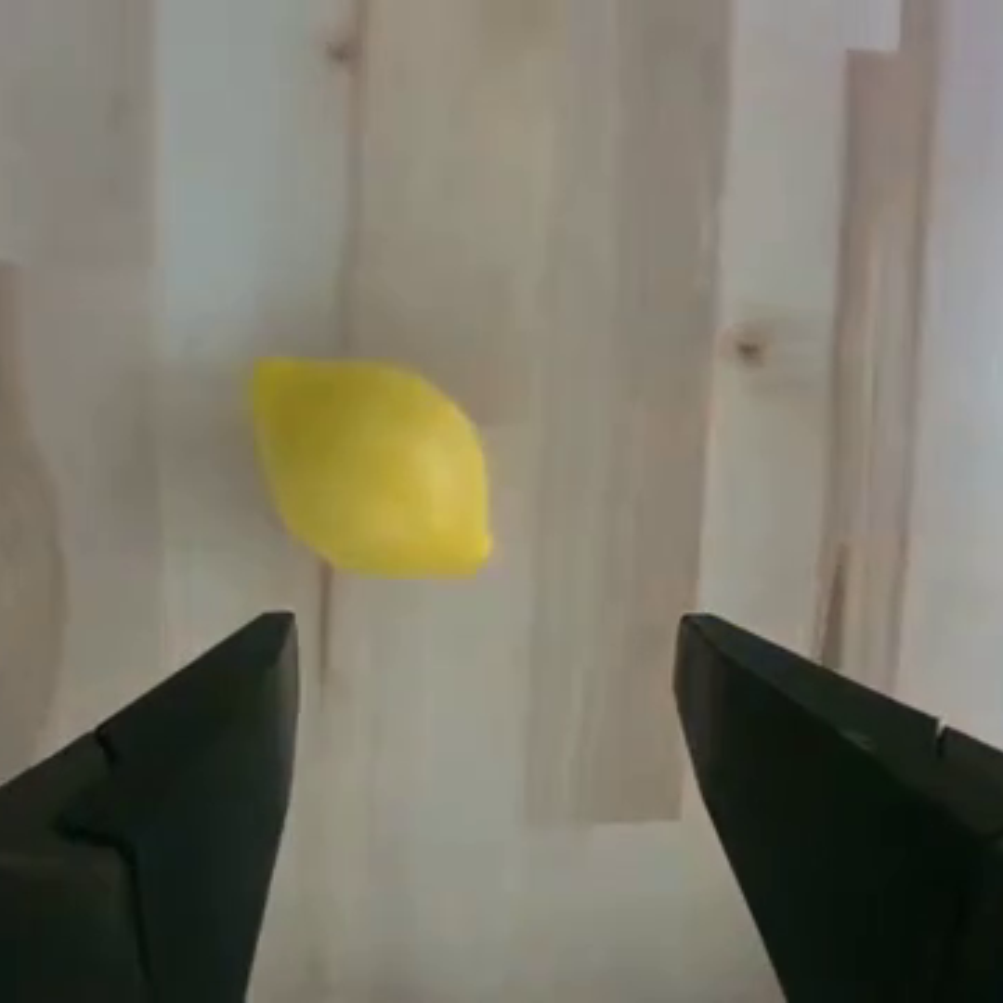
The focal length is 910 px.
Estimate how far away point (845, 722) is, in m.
0.075
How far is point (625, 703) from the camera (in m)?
0.237
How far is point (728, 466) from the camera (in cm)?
23.3
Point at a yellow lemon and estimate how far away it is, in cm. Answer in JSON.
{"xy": [366, 436], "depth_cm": 18.0}
